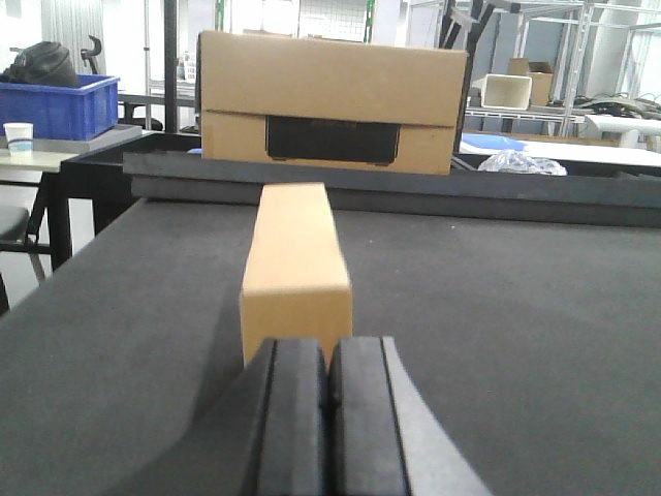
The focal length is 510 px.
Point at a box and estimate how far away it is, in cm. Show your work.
Pixel: (296, 102)
Edges: (201, 94), (457, 113)
Span in the image = √((457 − 201)² + (113 − 94)²) = 257 px
Physical span ≈ 46.5 cm
Distance from the camera = focal length × physical span / span in the image = 510 × 46.5 / 257 = 92.3 cm
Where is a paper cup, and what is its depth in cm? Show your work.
Pixel: (17, 131)
Edges: (18, 123), (18, 155)
Span in the image = 155 − 123 = 32 px
Physical span ≈ 8.9 cm
Distance from the camera = focal length × physical span / span in the image = 510 × 8.9 / 32 = 141.8 cm
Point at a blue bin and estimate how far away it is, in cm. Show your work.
Pixel: (76, 114)
Edges: (59, 87), (59, 138)
Span in the image = 138 − 87 = 51 px
Physical span ≈ 15.3 cm
Distance from the camera = focal length × physical span / span in the image = 510 × 15.3 / 51 = 153.0 cm
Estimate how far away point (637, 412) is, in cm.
42.3
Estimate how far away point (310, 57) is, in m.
0.896
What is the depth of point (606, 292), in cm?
67.0
